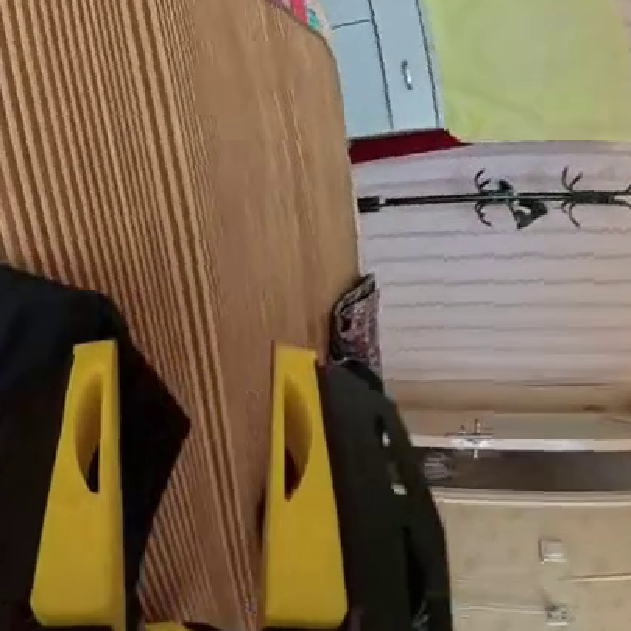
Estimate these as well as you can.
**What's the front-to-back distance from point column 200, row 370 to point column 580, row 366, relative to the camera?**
around 231.1 centimeters

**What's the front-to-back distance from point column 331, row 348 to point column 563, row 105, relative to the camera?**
around 105.5 centimeters

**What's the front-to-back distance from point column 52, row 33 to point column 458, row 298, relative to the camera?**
around 248.4 centimeters

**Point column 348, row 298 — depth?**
around 90.2 centimeters

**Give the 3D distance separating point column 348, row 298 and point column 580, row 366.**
around 247.5 centimeters

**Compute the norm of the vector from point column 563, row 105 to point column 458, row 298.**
around 125.0 centimeters

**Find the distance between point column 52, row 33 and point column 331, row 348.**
around 68.3 centimeters

